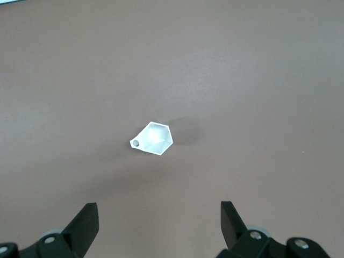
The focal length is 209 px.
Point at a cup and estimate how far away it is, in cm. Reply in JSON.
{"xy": [152, 138], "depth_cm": 59.4}
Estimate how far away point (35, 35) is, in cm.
57.5
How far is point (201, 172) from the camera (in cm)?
61.8
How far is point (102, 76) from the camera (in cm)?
58.8
